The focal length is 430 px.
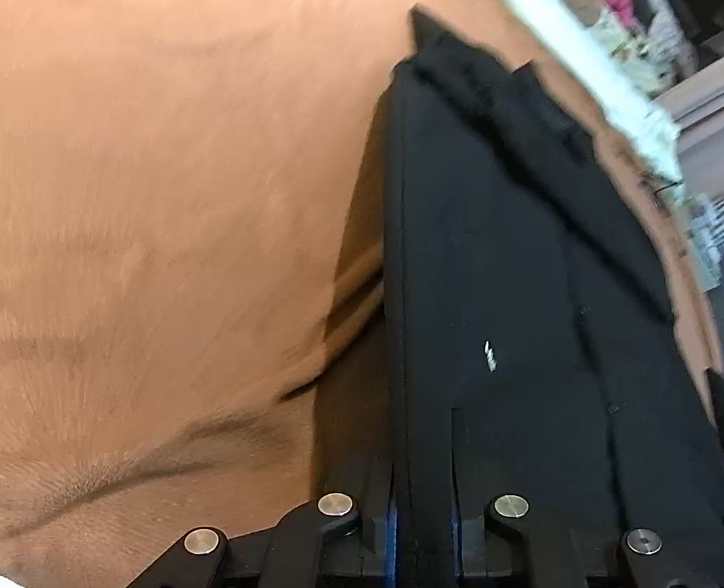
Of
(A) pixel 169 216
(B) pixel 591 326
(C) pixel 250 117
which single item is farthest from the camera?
(B) pixel 591 326

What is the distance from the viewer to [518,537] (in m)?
0.06

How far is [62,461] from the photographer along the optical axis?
98mm

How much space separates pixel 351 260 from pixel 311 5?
0.829ft

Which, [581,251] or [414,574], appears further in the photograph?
[581,251]

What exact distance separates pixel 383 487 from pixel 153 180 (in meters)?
0.15

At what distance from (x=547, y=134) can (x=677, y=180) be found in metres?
0.95

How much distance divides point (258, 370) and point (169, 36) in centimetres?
20.0

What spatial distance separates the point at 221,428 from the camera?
0.13m

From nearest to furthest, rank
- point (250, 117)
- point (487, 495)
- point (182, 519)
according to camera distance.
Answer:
point (487, 495) → point (182, 519) → point (250, 117)

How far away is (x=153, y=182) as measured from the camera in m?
0.17

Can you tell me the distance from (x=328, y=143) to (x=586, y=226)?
0.951ft

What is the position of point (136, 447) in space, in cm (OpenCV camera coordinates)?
(-7.0, 4.5, 11.3)

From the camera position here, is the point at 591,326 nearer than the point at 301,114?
No

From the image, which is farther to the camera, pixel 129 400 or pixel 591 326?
pixel 591 326

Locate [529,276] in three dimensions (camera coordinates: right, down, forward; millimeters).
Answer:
(120, -13, 295)

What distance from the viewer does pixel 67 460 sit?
9.9 cm

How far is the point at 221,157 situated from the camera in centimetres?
19.8

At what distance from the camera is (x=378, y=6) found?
0.39m

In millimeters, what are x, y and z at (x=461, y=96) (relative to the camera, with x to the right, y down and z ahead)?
(84, -175, 345)

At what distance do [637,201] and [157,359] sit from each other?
84.4 centimetres

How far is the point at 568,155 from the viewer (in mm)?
467

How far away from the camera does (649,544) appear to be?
0.179 feet
